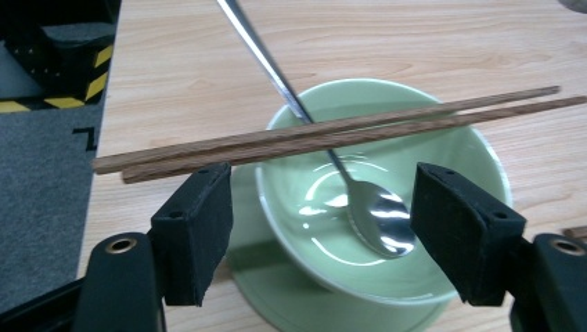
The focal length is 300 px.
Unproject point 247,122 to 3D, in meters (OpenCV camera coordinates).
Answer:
(-0.037, -0.035, 0.241)

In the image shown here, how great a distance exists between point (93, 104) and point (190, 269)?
119.2cm

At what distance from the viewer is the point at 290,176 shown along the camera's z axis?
0.184 m

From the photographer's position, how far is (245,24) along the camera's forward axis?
0.144m

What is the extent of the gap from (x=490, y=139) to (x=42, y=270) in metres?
0.975

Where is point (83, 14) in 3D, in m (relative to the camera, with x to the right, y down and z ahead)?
(-0.765, -0.554, 1.085)

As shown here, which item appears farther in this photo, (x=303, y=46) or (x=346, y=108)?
(x=303, y=46)

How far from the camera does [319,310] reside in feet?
0.553

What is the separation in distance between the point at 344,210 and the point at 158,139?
0.147 metres

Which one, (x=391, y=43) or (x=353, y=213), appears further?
(x=391, y=43)

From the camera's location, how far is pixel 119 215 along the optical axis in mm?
193

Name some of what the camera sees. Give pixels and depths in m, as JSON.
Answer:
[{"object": "metal spoon", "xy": [374, 220], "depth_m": 0.172}]

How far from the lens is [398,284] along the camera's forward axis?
151mm

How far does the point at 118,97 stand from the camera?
24.5cm

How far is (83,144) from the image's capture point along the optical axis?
37.06 inches

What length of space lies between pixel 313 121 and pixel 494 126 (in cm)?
18.9

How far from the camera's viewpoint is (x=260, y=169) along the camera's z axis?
138 mm

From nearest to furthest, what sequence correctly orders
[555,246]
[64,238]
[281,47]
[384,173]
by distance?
[555,246]
[384,173]
[281,47]
[64,238]
